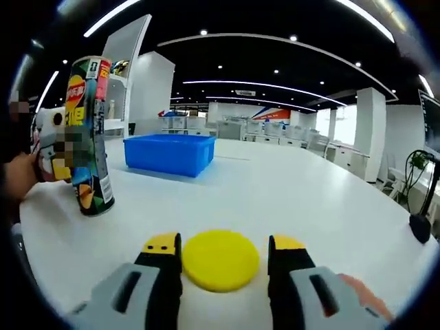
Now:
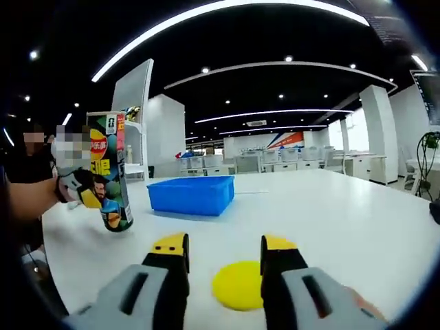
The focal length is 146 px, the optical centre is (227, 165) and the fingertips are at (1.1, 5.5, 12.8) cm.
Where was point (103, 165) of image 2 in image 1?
[77, 114]
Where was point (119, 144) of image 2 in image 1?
[99, 92]
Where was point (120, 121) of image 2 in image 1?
[104, 68]
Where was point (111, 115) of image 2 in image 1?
[95, 59]
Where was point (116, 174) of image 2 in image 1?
[90, 128]
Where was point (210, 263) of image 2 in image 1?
[183, 230]
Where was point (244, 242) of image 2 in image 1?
[221, 209]
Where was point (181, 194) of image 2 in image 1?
[158, 151]
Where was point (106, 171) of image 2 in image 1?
[78, 122]
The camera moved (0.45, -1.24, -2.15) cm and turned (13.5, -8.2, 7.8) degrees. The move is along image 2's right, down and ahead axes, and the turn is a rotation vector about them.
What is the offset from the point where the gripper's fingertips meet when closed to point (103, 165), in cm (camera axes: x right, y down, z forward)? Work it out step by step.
In image 1: (77, 114)
Lens distortion: too large to triangulate
Depth ≈ 15.9 cm
Right of the camera ≈ -18.6 cm
Down from the camera ≈ 0.0 cm
Offset = (right, down, depth) − fingertips = (-18.6, 0.0, 15.9) − (1.1, 5.5, 12.8) = (-19.7, -5.5, 3.1) cm
If I closed now, would that point be between the fingertips? no
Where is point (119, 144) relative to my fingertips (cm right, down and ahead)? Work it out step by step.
In image 1: (99, 92)
Lens distortion: too large to triangulate
Depth ≈ 17.6 cm
Right of the camera ≈ -16.6 cm
Down from the camera ≈ -3.1 cm
Offset = (right, down, depth) − fingertips = (-16.6, -3.1, 17.6) − (1.1, 5.5, 12.8) = (-17.7, -8.6, 4.8) cm
If I closed now, would that point be between the fingertips? no
